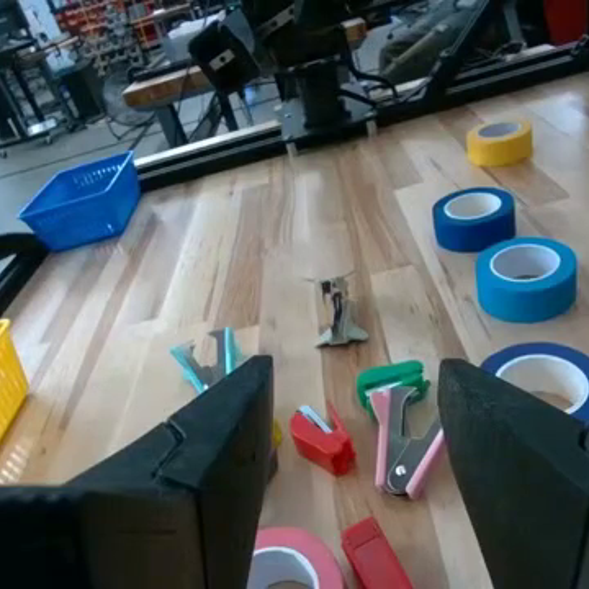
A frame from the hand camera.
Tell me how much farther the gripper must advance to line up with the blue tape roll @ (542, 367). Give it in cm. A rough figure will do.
14
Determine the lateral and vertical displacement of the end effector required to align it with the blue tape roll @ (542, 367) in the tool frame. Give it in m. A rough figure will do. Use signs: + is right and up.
(0.11, -0.07)
